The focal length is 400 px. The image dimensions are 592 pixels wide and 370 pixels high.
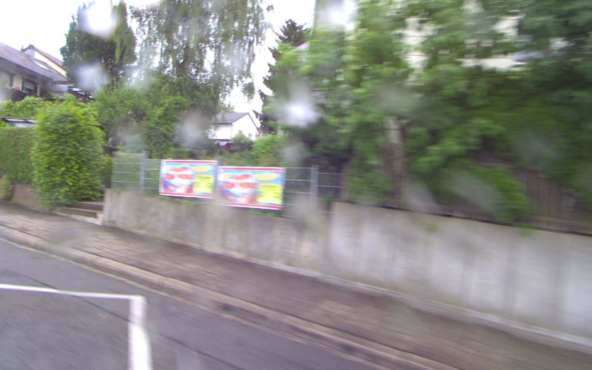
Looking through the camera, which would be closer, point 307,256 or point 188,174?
point 307,256

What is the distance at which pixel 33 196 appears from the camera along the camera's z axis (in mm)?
10149

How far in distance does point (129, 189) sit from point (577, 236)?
25.9 ft

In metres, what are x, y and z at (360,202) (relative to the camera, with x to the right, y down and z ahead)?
(0.93, 0.26, 6.00)

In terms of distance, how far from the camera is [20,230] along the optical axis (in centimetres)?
724

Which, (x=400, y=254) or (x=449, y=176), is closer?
(x=449, y=176)

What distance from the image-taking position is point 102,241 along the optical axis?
7.22 metres

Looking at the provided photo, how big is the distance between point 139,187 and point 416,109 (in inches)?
229

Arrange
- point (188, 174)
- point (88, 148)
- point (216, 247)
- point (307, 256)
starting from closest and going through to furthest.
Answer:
point (307, 256) < point (216, 247) < point (188, 174) < point (88, 148)

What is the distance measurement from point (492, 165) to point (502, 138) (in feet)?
1.27

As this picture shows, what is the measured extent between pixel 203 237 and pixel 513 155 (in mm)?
5143

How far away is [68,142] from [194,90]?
990 cm

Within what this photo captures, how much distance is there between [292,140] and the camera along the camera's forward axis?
6.81 metres

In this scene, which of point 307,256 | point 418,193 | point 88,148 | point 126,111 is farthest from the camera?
point 126,111

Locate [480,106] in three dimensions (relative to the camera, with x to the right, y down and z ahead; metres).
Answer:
(2.38, -0.98, 5.43)

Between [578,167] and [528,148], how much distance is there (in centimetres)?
54

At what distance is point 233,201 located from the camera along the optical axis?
7.31m

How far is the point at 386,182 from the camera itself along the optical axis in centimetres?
584

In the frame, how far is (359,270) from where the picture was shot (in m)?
6.07

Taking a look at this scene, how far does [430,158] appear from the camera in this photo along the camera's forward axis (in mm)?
5330

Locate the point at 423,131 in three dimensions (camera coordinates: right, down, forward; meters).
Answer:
(1.66, -0.68, 5.45)

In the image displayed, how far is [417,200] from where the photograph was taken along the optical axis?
582 cm

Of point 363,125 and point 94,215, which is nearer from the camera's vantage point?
point 363,125
